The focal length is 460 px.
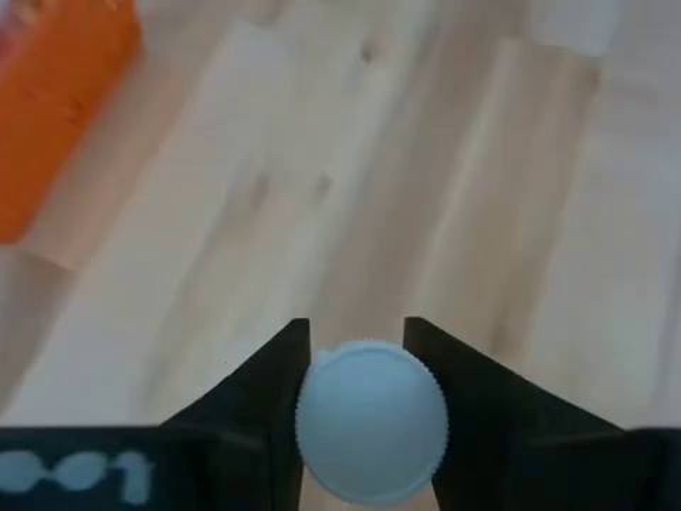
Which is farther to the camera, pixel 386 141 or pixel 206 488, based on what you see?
pixel 386 141

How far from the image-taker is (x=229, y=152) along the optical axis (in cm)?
20.6

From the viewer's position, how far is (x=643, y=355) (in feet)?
0.543

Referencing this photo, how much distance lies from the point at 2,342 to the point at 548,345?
21.3cm

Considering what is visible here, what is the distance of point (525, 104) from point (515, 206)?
51 mm

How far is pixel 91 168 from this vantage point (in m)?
0.206

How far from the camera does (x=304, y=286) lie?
0.596 feet

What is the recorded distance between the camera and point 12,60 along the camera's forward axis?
0.164 m

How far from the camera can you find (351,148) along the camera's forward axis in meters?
0.203

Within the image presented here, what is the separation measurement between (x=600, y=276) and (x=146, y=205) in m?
0.187

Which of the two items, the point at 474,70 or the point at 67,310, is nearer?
the point at 67,310

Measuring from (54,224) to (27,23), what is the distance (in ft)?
0.266

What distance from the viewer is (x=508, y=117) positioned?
0.670ft

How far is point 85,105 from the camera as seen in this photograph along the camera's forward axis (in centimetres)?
20.9

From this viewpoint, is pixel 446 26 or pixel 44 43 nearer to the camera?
pixel 44 43

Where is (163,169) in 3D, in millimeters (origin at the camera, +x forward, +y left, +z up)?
(204, 80, 39)

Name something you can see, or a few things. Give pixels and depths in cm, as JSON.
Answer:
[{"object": "white cap", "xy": [371, 423], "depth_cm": 7.3}]

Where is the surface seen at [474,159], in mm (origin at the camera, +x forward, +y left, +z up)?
(198, -57, 41)
